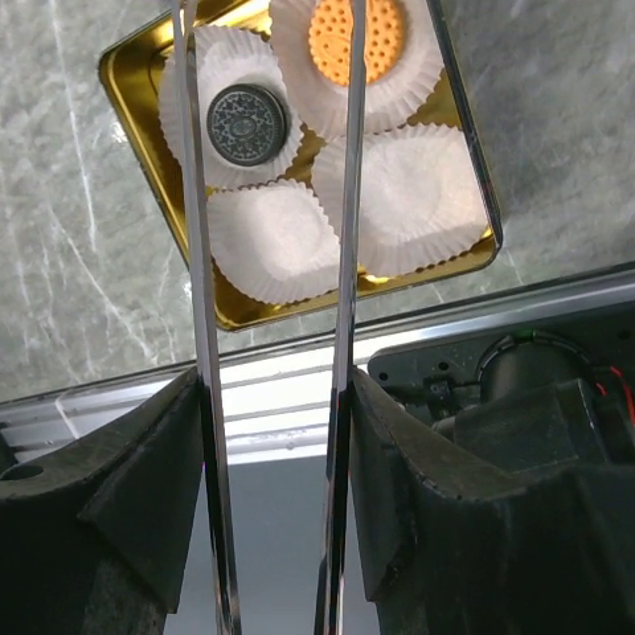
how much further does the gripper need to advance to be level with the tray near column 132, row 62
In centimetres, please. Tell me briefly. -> 20.2 centimeters along the approach axis.
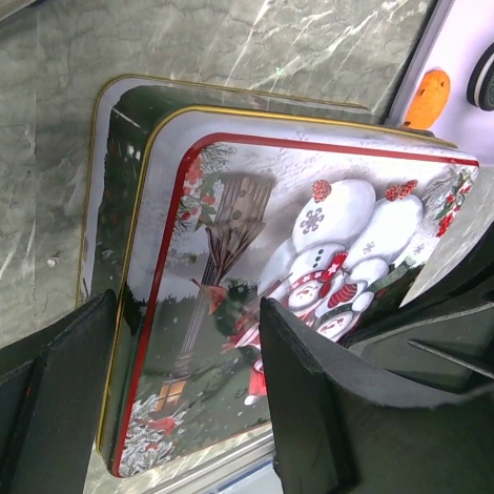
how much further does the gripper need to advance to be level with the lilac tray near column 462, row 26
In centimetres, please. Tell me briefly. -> 17.6 centimeters along the approach axis.
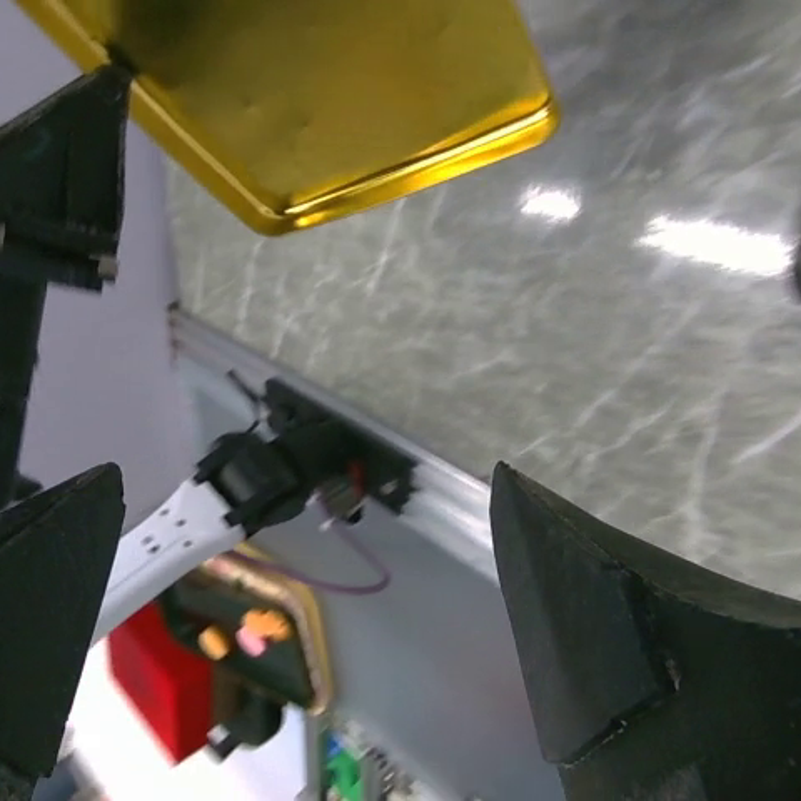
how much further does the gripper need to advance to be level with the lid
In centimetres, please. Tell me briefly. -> 20.8 centimeters along the approach axis.
